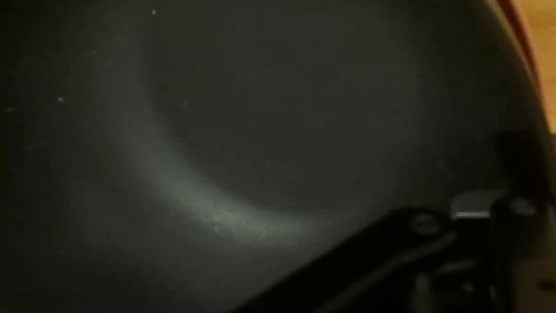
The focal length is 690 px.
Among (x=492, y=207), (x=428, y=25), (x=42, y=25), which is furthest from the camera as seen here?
(x=42, y=25)

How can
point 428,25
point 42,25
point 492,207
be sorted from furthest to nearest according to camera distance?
point 42,25, point 428,25, point 492,207

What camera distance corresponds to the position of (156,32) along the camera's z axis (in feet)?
0.69

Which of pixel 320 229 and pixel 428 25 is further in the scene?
pixel 320 229

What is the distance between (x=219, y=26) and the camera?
0.20 metres

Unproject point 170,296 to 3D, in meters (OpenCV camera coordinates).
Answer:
(-0.031, 0.042, 0.222)

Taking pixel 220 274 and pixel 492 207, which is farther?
pixel 220 274

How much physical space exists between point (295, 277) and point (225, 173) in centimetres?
11.8

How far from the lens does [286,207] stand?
22.4 cm

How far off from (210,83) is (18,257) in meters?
0.07

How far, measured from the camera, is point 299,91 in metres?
0.21

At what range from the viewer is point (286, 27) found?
0.648 feet

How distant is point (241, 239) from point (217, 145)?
0.03 meters

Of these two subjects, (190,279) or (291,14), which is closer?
(291,14)

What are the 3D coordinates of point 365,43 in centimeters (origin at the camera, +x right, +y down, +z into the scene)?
(2.4, -3.2, 19.2)

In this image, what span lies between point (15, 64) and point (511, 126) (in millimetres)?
135

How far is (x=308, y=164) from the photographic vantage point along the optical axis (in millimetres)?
216

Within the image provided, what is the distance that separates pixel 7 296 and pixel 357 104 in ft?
0.36

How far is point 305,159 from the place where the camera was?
21.6cm

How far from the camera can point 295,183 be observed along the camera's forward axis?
0.22 meters

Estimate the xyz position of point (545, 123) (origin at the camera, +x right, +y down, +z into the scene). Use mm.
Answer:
(52, -6, 129)

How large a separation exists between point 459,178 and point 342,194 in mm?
42

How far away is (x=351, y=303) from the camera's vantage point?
4.00 inches
